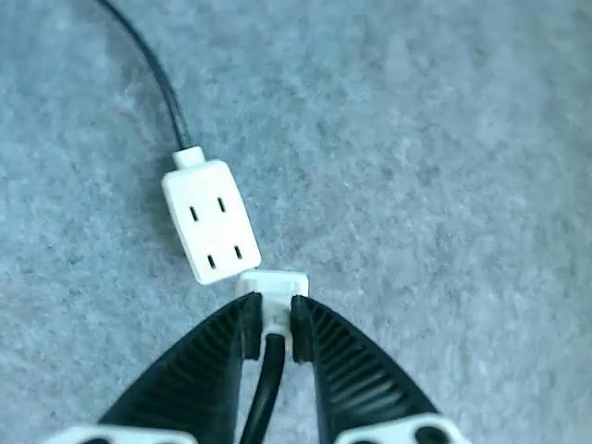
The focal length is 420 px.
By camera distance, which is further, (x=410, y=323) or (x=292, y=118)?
(x=410, y=323)

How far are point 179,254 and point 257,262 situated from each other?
0.133 feet

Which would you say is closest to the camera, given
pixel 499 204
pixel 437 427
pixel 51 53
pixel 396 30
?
pixel 437 427

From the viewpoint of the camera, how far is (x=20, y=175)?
0.182 metres

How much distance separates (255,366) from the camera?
0.187 metres

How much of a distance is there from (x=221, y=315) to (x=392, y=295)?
0.133 meters

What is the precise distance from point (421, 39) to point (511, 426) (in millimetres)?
231

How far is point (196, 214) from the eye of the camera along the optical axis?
0.179m

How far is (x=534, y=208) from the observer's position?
0.229 m

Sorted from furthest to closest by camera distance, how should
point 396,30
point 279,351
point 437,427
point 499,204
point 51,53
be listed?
1. point 499,204
2. point 396,30
3. point 51,53
4. point 279,351
5. point 437,427

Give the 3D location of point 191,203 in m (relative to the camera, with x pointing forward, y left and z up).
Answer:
(0.178, 0.050, 0.008)

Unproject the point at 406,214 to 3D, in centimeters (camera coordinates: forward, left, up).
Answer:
(21.6, -5.1, 0.4)

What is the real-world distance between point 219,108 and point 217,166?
3.0 centimetres

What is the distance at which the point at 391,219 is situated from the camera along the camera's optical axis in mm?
216

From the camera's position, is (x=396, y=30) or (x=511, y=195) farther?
(x=511, y=195)

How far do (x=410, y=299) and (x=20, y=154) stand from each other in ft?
0.650

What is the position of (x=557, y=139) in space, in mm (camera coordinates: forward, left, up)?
(223, -133, 44)

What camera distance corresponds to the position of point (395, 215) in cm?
21.5

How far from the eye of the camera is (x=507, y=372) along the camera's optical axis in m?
0.248

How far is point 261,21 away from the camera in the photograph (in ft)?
0.611

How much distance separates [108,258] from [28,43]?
0.318 ft

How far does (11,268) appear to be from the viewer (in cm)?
18.8
